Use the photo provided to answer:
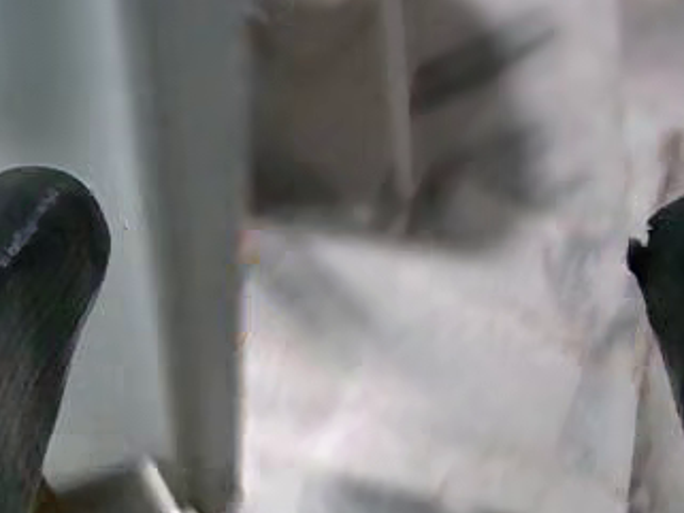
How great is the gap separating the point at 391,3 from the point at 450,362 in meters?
0.397

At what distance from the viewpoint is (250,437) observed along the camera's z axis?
0.894m

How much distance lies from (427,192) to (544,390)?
11.57 inches

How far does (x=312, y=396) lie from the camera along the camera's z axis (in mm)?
928

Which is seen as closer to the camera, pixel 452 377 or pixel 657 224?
pixel 657 224

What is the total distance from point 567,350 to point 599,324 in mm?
61

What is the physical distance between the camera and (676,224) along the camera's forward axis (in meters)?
0.099

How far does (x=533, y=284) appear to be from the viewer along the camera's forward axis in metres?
1.060

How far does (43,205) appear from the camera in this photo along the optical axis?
8.9 centimetres

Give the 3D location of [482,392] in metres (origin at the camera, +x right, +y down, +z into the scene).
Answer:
(0.151, 0.146, 0.965)

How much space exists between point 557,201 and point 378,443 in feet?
1.417

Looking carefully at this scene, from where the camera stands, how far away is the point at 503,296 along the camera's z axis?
1.043m

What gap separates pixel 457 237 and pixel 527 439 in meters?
0.266

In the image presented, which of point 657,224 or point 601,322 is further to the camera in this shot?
point 601,322

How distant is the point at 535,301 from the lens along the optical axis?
3.432ft

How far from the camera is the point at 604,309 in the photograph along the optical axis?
1058 mm

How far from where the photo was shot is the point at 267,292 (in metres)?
0.993

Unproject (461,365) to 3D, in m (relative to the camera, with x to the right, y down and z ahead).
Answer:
(0.130, 0.118, 0.980)

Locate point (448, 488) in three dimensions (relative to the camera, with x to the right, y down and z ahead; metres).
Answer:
(0.105, 0.232, 0.899)

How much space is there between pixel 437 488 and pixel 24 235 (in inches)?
33.70
